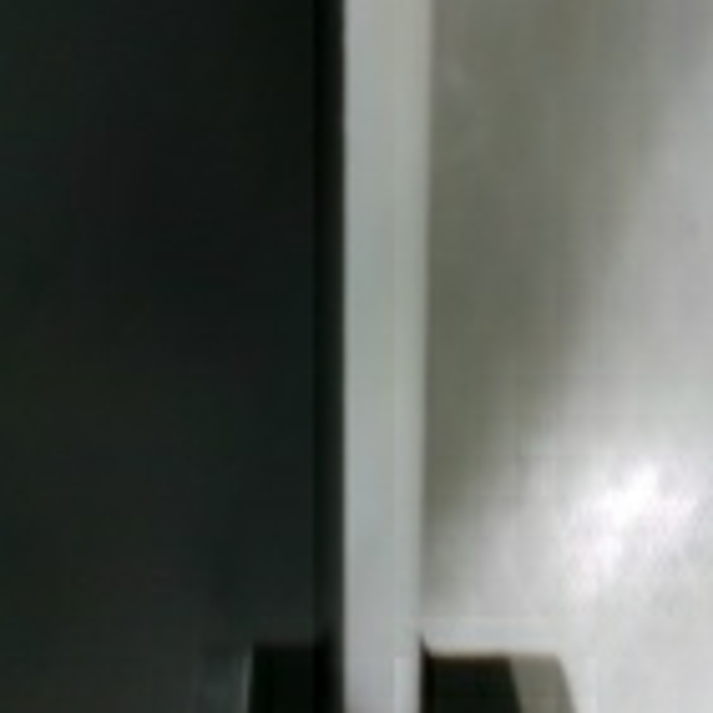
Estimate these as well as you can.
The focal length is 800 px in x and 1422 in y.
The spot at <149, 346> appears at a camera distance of 11.5 centimeters.
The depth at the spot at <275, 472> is 11.7 centimeters.
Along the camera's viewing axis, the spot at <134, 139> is 10.9 centimeters out.
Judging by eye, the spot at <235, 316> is 11.3 centimeters from the camera.
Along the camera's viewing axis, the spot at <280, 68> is 10.6 centimeters out.
